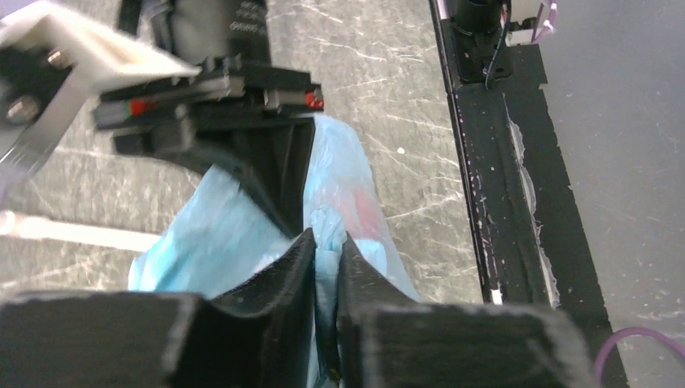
How much more distant from the viewpoint is the surface at (186, 46) than the surface at (30, 19), in inches? Answer: Approximately 2.1 inches.
How much more distant from the viewpoint is the surface at (106, 153) than the surface at (551, 144), in inches? Answer: Approximately 4.2 inches.
How much more distant from the viewpoint is the surface at (418, 122) than the surface at (619, 337), in inches? Answer: Approximately 4.4 inches.
From the camera, how far is the surface at (144, 213), in inches? Answer: I'd estimate 19.9 inches.
distance from the surface at (30, 19) to the surface at (144, 213), in inches? Answer: That's roughly 18.0 inches.
How far is the surface at (418, 122) to the surface at (106, 153), in inches? Answer: Straight line: 19.1 inches.
